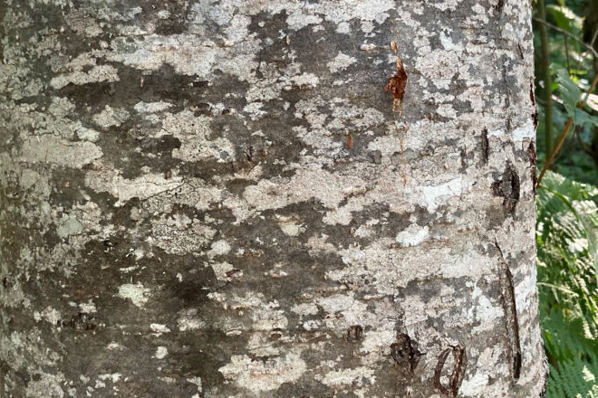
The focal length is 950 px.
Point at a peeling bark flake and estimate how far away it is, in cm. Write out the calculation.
Pixel: (511, 316)
Edge pixels: (496, 241), (516, 379)
Apparent size = √((516 - 496)² + (379 - 241)²) = 139 px
True size ≈ 7.0 cm
Distance from the camera = focal length × true size / apparent size = 950 × 7.0 / 139 = 47.8 cm
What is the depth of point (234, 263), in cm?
43.3
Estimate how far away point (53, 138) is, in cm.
45.8
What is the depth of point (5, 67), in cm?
47.8
